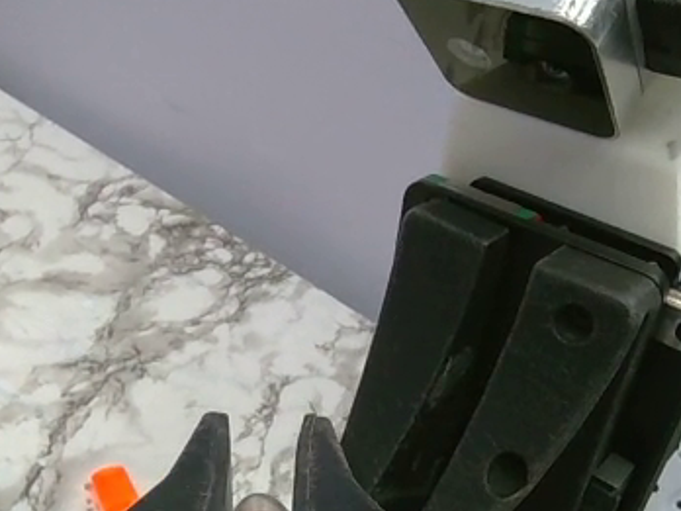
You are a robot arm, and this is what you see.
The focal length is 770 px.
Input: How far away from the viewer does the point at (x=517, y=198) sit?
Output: approximately 0.171 m
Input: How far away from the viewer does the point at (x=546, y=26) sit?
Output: approximately 0.133 m
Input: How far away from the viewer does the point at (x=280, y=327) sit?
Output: approximately 0.766 m
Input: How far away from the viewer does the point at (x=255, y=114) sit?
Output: approximately 0.837 m
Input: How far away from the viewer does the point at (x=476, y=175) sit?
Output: approximately 0.178 m
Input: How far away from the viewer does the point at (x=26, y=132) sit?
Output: approximately 0.842 m
